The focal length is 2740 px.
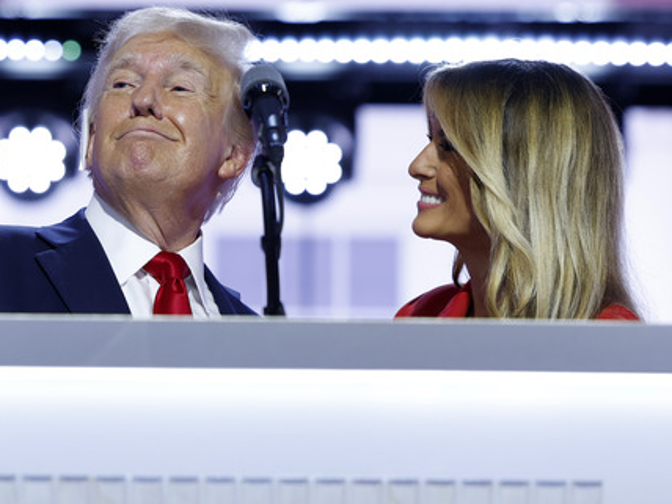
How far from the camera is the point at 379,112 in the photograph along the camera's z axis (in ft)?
28.1

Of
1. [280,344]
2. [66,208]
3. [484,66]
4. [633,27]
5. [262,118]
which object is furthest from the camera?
[66,208]

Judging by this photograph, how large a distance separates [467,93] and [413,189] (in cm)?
471

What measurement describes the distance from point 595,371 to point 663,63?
18.7 ft

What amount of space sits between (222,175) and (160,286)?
1.64 ft

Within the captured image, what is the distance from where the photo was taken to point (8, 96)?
751cm

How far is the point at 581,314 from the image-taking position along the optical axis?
3.42m

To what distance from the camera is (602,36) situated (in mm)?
7118

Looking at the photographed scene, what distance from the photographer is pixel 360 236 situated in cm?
852

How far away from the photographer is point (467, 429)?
175cm

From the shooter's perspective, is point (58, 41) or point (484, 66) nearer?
point (484, 66)

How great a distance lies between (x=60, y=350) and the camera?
1657mm

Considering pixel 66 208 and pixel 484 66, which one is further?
pixel 66 208

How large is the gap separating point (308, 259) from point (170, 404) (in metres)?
6.84

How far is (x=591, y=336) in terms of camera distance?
1.67 metres

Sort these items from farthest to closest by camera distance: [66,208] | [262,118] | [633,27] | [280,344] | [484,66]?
[66,208]
[633,27]
[484,66]
[262,118]
[280,344]

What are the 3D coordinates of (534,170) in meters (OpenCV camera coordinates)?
(0.26, -0.11, 3.60)

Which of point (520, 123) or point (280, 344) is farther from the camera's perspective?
point (520, 123)

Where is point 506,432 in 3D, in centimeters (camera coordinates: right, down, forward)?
(11, 12, 175)

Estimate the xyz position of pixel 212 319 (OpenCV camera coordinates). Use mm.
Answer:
(-73, 40, 1616)

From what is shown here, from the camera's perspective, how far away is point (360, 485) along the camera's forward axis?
5.75 ft

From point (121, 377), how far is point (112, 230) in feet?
7.41

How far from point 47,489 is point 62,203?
664cm
